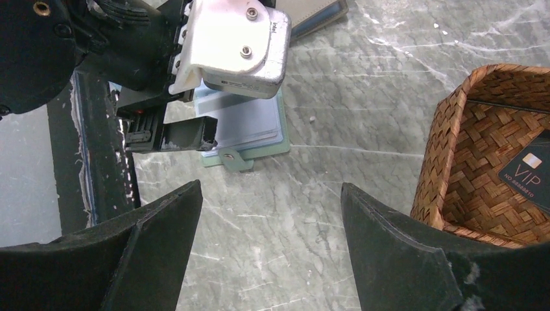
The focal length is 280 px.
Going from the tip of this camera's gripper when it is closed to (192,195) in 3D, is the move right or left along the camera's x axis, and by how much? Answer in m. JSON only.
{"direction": "left", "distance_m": 0.036}

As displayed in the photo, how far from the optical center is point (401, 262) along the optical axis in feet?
0.24

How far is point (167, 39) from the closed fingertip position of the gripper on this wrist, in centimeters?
11.6

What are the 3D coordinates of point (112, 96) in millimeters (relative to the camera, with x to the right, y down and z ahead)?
(-219, -76, 366)

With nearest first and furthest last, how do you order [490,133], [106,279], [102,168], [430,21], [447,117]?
1. [106,279]
2. [447,117]
3. [490,133]
4. [430,21]
5. [102,168]

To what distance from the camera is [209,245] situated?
0.995 feet

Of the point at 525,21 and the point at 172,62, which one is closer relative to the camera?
the point at 172,62

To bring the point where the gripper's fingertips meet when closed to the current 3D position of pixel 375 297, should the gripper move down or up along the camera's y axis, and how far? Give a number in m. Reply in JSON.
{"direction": "down", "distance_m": 0.030}

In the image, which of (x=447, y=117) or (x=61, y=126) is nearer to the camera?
(x=447, y=117)

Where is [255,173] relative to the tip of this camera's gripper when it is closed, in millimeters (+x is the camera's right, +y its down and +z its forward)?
(-20, 2, 149)

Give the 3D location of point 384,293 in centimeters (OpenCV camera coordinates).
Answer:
(3.2, 4.3, 8.6)

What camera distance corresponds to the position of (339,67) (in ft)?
0.94

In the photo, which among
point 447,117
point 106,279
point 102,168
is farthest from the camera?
point 102,168

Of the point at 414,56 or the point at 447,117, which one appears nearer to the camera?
the point at 447,117

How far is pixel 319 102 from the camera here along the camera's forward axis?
0.943 ft

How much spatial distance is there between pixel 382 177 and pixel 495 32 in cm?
16.4

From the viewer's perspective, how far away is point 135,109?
0.690ft

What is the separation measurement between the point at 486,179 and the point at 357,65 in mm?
154

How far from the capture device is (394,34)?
27.4 cm

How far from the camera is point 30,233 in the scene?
375mm

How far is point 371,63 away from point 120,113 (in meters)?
0.23

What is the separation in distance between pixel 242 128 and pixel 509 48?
0.26 metres

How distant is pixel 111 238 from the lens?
0.07 metres

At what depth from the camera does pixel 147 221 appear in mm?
91

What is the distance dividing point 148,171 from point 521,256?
353mm

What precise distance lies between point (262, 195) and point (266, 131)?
67 mm

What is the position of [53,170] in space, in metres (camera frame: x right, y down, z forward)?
(-0.304, 0.022, 0.374)
